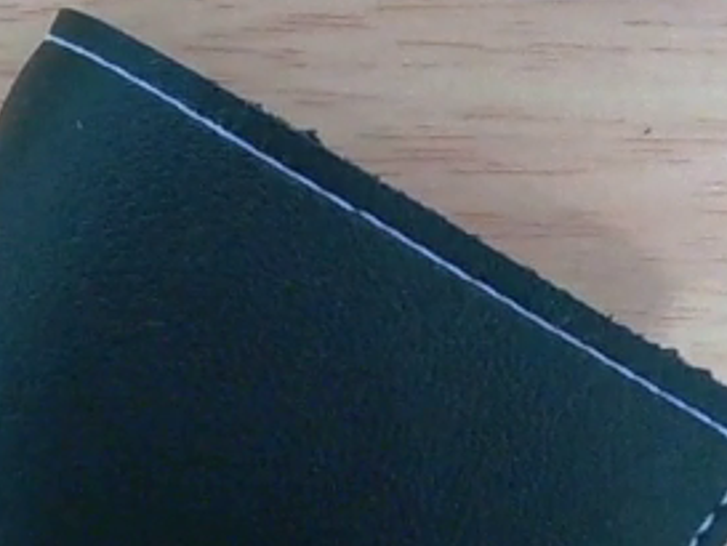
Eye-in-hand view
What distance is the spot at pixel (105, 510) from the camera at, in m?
0.090
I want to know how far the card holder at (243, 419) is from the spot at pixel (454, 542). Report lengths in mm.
23
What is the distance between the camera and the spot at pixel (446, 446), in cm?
9.5
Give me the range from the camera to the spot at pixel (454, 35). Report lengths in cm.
11.0
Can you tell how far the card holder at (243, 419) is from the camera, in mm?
92
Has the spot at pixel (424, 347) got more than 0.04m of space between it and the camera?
Yes.
